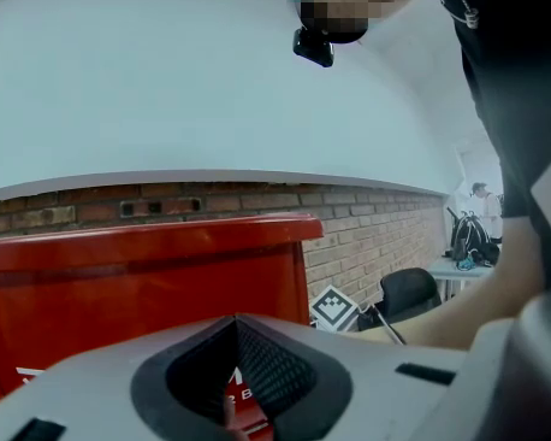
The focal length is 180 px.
(1) Nearer to camera: point column 213, row 222, or point column 294, row 157?
Solution: Point column 213, row 222 is nearer the lens.
(2) How far is point column 112, row 190 from where the picture was taken?
Solution: 35.5 centimetres or so.
(3) Is point column 165, row 66 less than 15 centimetres from the camera?
Solution: No
(4) So how far is point column 165, row 66 from point column 112, row 190?
Solution: It's about 35.9 centimetres.
(5) Distance of point column 345, row 316 from the lens?
Solution: Point column 345, row 316 sits about 28.3 centimetres away.
(6) Which is farther away in this picture, point column 182, row 353 or point column 143, row 197?
Solution: Point column 143, row 197 sits farther back.
